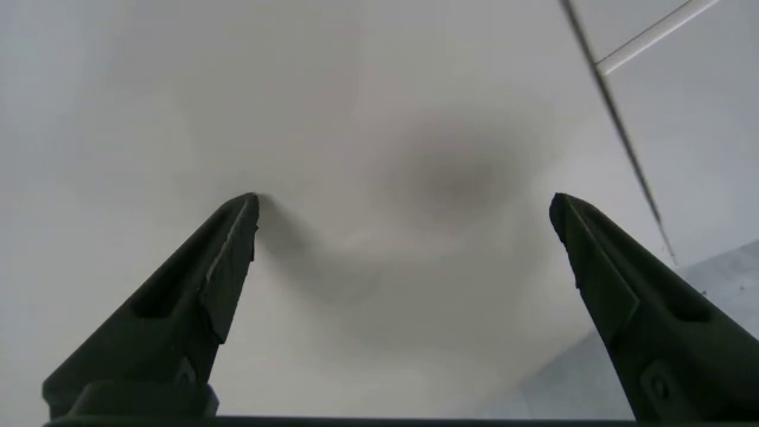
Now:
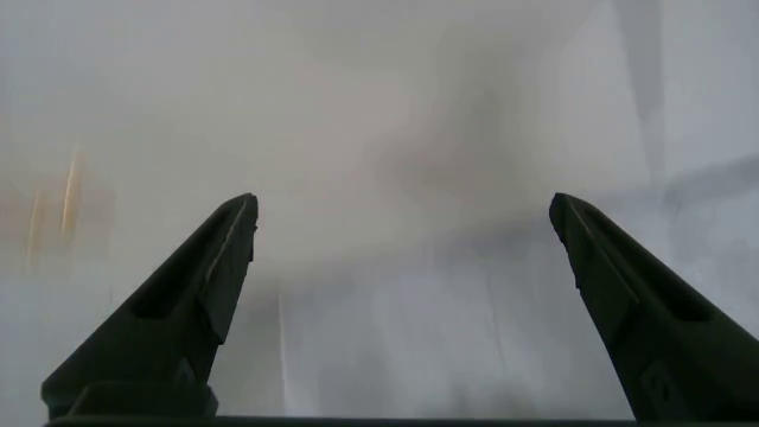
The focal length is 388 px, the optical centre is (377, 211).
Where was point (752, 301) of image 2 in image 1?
out of view
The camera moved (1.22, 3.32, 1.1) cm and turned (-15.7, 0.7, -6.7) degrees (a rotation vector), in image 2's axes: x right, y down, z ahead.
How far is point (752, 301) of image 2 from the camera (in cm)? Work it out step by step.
Same point in image 1: out of view, so can't triangulate
Depth by eye ≈ 49.0 cm
